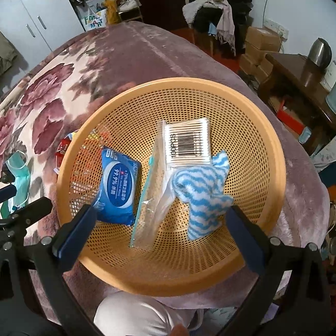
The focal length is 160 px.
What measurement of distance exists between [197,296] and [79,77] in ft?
2.382

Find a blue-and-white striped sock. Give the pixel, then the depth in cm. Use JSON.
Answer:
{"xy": [201, 193], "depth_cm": 16.6}

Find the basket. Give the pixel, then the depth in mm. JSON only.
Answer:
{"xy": [259, 123], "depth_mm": 151}

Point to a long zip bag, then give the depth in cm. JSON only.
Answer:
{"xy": [151, 196], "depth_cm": 23.4}

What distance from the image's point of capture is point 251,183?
0.567ft

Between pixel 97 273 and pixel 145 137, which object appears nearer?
pixel 97 273

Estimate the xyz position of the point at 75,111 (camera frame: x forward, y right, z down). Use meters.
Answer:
(0.372, -0.255, -0.158)

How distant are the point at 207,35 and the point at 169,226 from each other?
154.3 centimetres

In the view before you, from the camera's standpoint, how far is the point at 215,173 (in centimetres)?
19.7

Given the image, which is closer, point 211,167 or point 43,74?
point 211,167

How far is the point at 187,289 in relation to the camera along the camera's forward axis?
0.349 ft

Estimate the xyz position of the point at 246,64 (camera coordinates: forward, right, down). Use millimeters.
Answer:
(1032, 689, -874)

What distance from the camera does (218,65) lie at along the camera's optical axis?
0.397 metres

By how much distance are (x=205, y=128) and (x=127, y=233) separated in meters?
0.195

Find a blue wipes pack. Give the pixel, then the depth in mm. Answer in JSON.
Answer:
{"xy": [117, 188], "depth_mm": 219}

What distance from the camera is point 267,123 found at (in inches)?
5.64

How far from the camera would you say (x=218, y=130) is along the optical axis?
0.228 meters

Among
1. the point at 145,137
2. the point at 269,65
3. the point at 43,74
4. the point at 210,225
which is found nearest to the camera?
the point at 210,225

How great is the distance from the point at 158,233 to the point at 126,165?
0.116 meters

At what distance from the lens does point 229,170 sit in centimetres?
21.9

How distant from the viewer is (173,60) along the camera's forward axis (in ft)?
1.257
